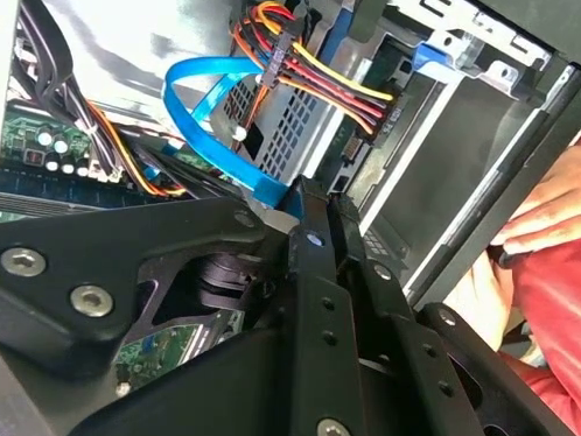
Is the spot at (576, 61) more than 20 inches from where the picture was taken? True or false?
False
Distance from camera: which is greater, the spot at (315, 134) or the spot at (141, 50)?
The spot at (141, 50)
Determine whether the spot at (369, 370) is positioned at a distance of less than 2 inches from the camera. True or false?
False
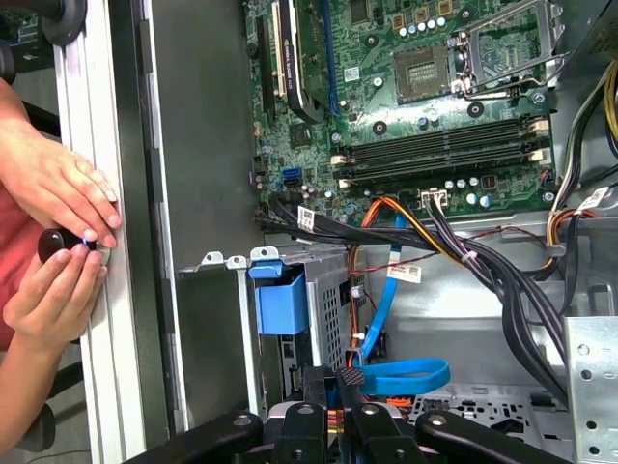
Is the spot at (398, 201) more than 22 inches from where the picture was taken? True or false?
False
Distance from camera: which is greater, the spot at (61, 48) or the spot at (275, 46)?
The spot at (61, 48)
Determine whether the spot at (327, 362) is positioned at a distance of less than 4 inches from the camera. True or false?
False
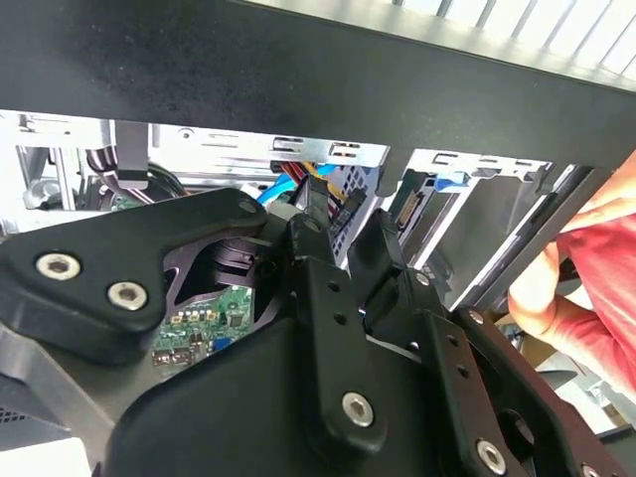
Is the spot at (400, 457) more than 2 inches from where the picture was taken? True or false?
True
Distance from camera: which is greater, the spot at (239, 199) or the spot at (346, 310)?
The spot at (239, 199)
Determine whether the spot at (195, 403) is positioned at a distance of less than 5.8 inches from the camera. True or false?
True
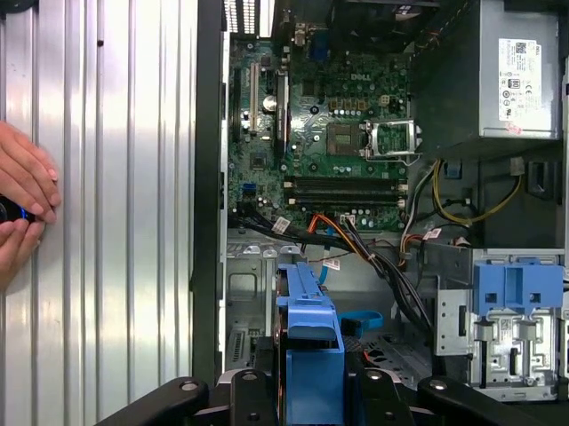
Is the spot at (254, 197) more than 8 inches from where the picture was taken? True or false?
True
Distance from camera: which is greater, the spot at (121, 335) or the spot at (467, 371)?
The spot at (121, 335)
Determine whether the spot at (325, 250) is positioned at a distance of less than 12 inches from the camera. True or false?
False
